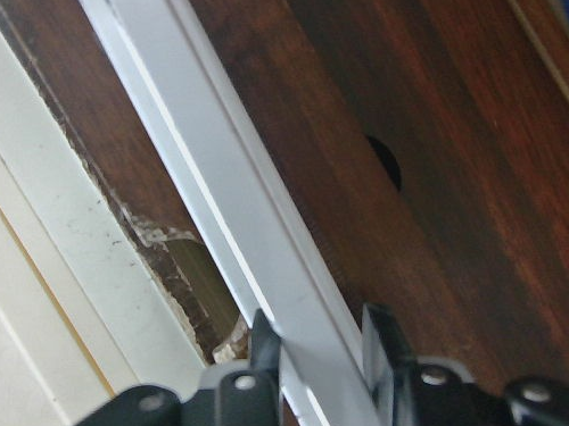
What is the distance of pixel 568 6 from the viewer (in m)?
0.216

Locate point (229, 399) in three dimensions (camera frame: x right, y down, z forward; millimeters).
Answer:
(-11, 36, 103)

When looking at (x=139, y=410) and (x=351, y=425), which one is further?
(x=351, y=425)

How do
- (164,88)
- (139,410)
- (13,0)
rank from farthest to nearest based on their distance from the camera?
1. (13,0)
2. (164,88)
3. (139,410)

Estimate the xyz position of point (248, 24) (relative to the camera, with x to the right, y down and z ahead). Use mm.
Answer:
(-13, -66, 185)

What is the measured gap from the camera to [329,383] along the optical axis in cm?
15.1

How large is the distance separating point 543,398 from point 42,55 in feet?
0.585

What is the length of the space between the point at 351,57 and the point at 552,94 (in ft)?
0.290

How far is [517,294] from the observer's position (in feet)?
0.744

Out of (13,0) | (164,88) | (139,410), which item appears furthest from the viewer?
(13,0)

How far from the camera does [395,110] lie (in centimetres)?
22.3

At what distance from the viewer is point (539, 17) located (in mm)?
225

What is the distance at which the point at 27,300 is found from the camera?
0.220 metres

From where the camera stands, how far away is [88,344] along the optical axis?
0.221 m

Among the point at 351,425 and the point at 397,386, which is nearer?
the point at 397,386

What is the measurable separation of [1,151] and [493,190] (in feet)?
0.673

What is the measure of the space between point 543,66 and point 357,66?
80mm

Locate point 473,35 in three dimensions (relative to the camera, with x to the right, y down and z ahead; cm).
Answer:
(8.1, -7.6, 22.4)

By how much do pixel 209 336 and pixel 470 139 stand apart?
136mm

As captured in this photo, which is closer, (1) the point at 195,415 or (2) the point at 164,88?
(1) the point at 195,415

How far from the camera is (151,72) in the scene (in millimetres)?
146

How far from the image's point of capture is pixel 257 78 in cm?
18.6
